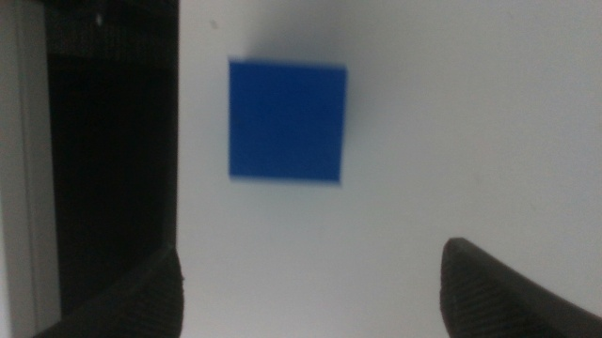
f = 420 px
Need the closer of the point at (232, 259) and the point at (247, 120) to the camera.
point at (247, 120)
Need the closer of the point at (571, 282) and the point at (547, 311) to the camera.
point at (547, 311)
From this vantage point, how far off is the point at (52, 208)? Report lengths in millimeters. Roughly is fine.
268
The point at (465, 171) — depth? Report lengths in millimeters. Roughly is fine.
241
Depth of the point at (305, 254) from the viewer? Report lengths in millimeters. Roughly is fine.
249
